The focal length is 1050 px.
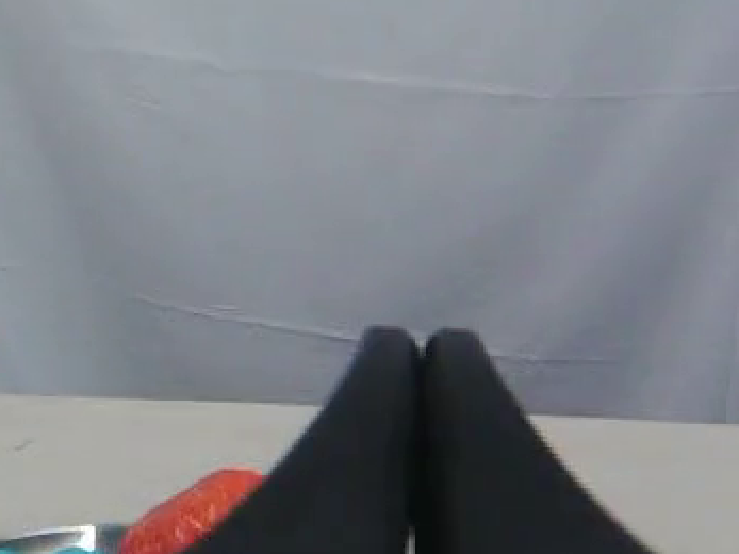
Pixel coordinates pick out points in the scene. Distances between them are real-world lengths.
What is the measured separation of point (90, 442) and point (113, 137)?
1.588 feet

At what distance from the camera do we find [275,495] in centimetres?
8.4

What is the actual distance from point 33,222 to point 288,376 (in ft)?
1.083

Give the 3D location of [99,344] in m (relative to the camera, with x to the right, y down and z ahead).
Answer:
(-0.304, 0.073, 1.213)

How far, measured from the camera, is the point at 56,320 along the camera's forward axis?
1213 millimetres

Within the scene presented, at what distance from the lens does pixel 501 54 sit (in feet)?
3.390

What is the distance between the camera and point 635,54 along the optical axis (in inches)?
39.74

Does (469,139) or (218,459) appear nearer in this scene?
(218,459)

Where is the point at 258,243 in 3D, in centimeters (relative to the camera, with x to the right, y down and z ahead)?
(-12.0, -3.6, 114.2)

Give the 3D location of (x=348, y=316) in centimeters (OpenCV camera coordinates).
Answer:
(-2.3, 4.2, 115.2)

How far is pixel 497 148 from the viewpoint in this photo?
1.066 meters

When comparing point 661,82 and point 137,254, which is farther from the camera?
point 137,254

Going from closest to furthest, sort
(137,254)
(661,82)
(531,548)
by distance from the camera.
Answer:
(531,548)
(661,82)
(137,254)

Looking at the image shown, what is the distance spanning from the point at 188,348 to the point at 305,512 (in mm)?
1134

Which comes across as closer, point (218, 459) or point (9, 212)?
point (218, 459)

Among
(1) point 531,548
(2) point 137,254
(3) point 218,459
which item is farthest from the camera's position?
(2) point 137,254

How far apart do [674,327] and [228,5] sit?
0.567 meters

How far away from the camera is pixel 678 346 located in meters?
1.099

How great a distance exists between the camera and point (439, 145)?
1.075m

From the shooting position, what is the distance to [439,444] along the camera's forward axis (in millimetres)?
97

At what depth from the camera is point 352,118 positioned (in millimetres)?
1081

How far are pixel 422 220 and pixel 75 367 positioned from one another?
1.435 ft

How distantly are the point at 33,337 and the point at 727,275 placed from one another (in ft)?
2.503
